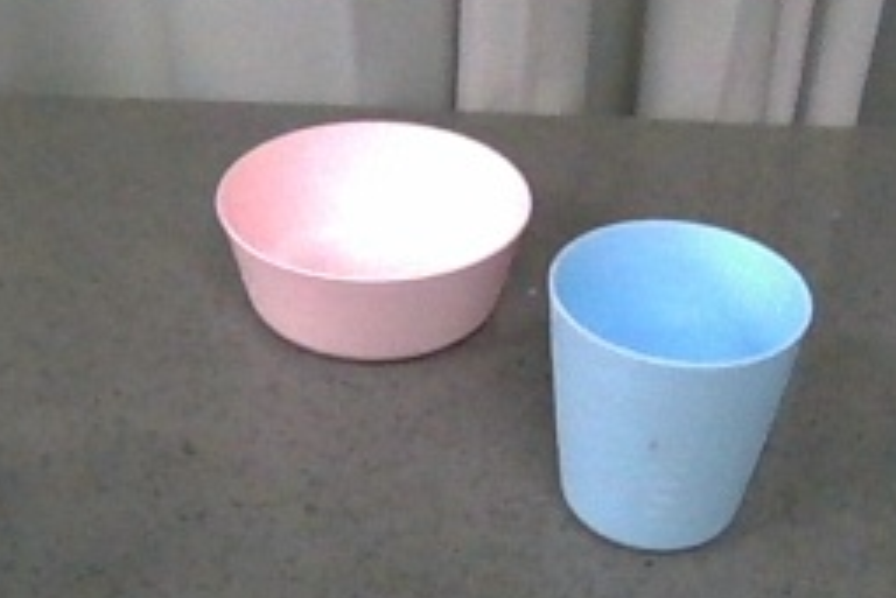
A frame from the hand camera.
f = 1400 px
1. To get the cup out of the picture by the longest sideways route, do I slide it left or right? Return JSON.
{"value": "left"}
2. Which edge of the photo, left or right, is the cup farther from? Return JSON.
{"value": "left"}
